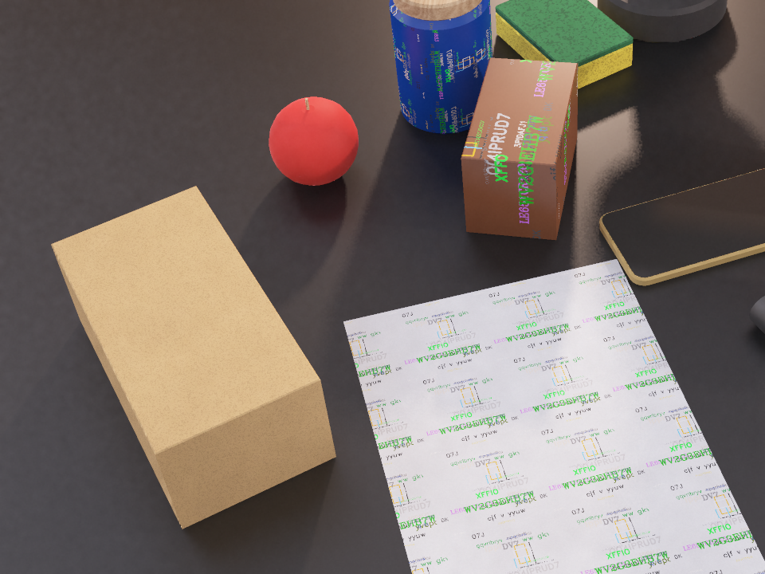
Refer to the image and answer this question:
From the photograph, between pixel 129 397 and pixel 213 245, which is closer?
pixel 129 397

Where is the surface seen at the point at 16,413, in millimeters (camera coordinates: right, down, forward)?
(-261, 90, 968)

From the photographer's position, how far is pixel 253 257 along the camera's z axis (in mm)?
1054

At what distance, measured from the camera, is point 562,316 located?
980 mm

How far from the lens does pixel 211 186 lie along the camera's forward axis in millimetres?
1116

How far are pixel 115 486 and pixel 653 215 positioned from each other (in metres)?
0.445

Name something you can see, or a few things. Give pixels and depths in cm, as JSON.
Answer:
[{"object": "box", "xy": [196, 355], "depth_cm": 87.8}]

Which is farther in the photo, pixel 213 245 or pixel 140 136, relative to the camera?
pixel 140 136

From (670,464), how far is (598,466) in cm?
4.7

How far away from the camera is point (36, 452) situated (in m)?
0.942

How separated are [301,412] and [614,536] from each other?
0.212 meters

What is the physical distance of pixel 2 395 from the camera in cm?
98.1

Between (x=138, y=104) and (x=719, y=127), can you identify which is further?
(x=138, y=104)

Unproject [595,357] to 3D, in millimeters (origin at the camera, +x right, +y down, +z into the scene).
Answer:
(150, 49, 951)

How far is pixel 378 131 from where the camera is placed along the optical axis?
1.143m

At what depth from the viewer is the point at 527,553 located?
84.8 centimetres

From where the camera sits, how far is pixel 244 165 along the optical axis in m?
1.130

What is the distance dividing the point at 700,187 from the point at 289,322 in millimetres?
334
